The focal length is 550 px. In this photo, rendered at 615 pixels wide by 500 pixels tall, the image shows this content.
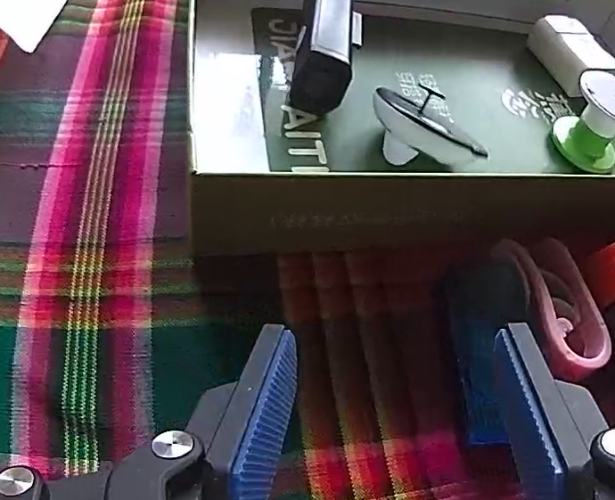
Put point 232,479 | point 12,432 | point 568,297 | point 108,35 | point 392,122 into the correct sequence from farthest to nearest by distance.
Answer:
point 108,35, point 392,122, point 568,297, point 12,432, point 232,479

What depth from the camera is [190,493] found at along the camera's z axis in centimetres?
7.7

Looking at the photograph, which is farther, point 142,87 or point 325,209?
point 142,87

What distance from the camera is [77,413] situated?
0.129m

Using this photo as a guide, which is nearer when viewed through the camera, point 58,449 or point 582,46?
point 58,449

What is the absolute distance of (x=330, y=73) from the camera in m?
0.184

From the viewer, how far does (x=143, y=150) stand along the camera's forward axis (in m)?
0.180

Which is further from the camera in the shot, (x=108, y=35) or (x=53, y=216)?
(x=108, y=35)

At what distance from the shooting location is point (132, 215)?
165mm

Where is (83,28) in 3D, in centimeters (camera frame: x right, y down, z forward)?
(-10.1, -9.3, 21.3)

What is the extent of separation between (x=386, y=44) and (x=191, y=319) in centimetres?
15.6

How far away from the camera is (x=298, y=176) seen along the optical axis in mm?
134

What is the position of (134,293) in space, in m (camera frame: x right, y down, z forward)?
(-0.049, 0.013, 0.151)

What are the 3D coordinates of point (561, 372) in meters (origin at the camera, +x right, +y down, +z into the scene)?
(0.071, 0.036, 0.141)

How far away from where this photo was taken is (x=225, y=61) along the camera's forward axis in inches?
8.24

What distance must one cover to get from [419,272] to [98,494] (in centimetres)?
11.9

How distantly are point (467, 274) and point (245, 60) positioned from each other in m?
0.124

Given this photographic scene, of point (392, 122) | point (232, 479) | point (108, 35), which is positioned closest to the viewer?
point (232, 479)

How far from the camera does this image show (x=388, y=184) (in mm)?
142

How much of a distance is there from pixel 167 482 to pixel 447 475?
0.284 ft

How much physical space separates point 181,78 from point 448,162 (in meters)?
0.107

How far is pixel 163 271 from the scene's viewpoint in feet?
0.513

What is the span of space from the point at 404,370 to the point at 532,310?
41 mm
